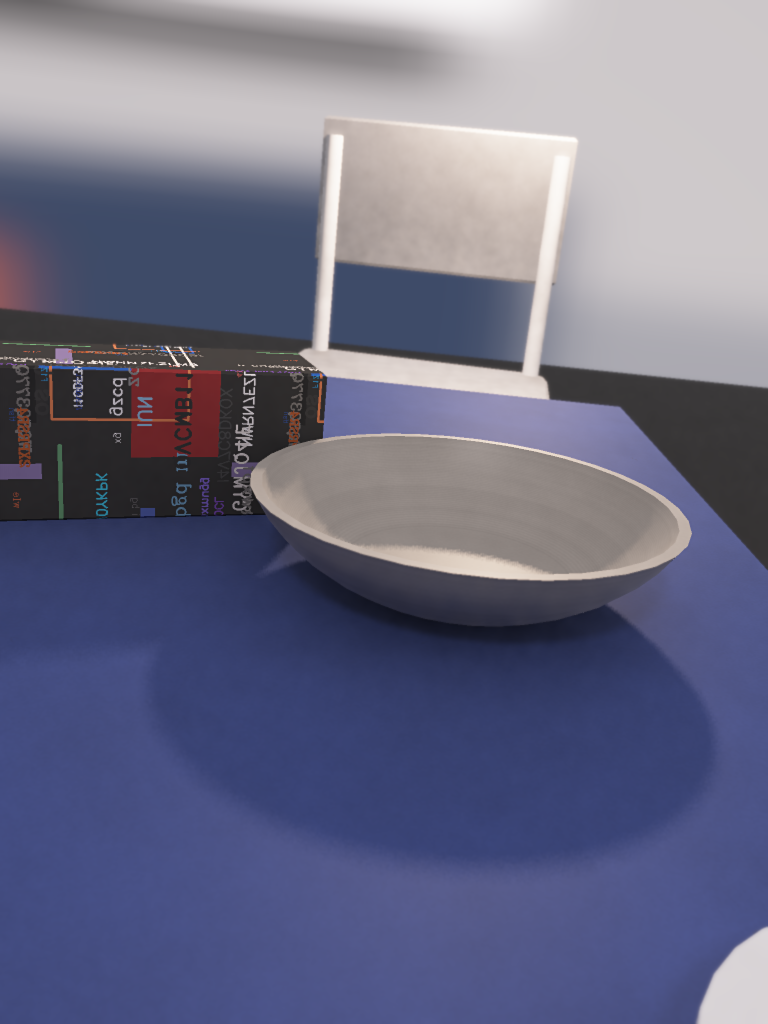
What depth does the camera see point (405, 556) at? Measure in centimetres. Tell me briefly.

The distance between the lens and point (405, 556) is 25.3cm.

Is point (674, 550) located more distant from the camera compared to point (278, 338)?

no

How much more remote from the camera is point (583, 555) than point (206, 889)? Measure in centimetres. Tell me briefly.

Taking point (206, 889) as the reference, point (583, 555) is farther away by 12.5cm.

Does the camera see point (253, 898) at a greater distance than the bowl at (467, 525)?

no

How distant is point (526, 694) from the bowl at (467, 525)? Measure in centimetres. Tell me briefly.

A string stretched from the bowl at (467, 525) to point (526, 694) would measure 9.1cm.

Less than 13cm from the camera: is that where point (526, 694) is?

no

